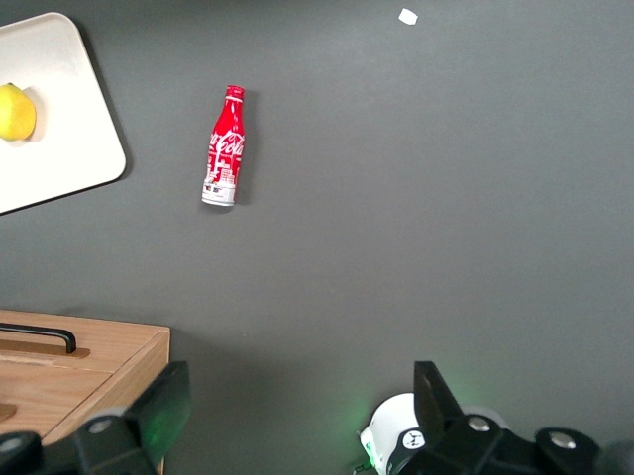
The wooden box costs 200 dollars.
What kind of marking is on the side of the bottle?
White Coca-Cola lettering
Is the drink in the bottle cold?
Can't tell from the photo
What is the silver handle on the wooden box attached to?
The handle is black, not silver; it's on the box's top
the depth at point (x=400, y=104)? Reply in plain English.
About 634 millimeters from the camera.
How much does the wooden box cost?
The wooden box costs 200 dollars.
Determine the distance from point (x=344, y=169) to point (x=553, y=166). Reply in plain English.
roughly 360 millimeters
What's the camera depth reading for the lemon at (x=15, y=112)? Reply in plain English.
Approximately 585 millimeters.
